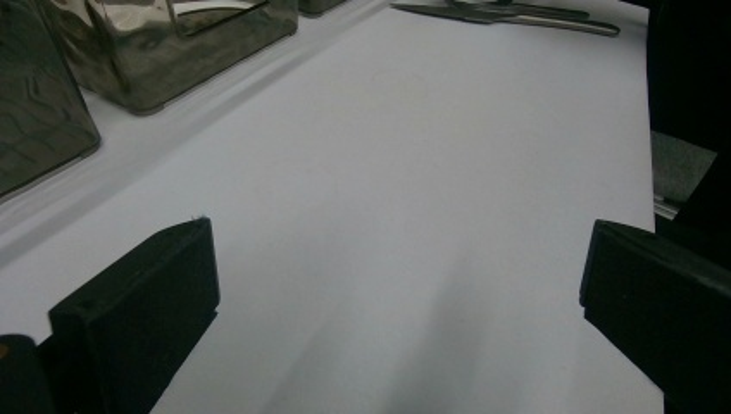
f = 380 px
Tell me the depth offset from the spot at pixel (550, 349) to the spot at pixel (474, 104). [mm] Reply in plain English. In this image, the spot at pixel (474, 104) is behind the spot at pixel (550, 349) by roughly 111 mm.
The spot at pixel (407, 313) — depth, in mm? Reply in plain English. The z-distance from the camera to the spot at pixel (407, 313) is 150 mm.
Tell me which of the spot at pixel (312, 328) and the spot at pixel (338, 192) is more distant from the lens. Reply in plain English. Of the spot at pixel (312, 328) and the spot at pixel (338, 192), the one sitting further away is the spot at pixel (338, 192).
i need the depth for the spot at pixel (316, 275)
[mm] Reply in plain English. The camera is separated from the spot at pixel (316, 275) by 156 mm.
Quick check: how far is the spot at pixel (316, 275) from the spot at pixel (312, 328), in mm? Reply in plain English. The segment joining the spot at pixel (316, 275) and the spot at pixel (312, 328) has a length of 23 mm.
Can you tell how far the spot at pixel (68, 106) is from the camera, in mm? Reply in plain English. The spot at pixel (68, 106) has a depth from the camera of 164 mm.
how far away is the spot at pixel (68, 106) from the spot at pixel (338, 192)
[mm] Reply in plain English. A string stretched from the spot at pixel (338, 192) to the spot at pixel (68, 106) would measure 126 mm.
